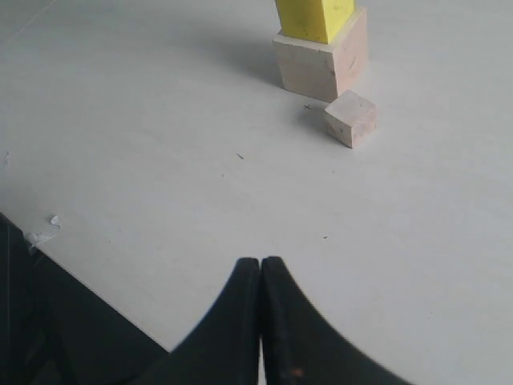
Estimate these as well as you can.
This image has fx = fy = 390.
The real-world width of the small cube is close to 2.1 in.
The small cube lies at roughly 16.5 in from the camera.
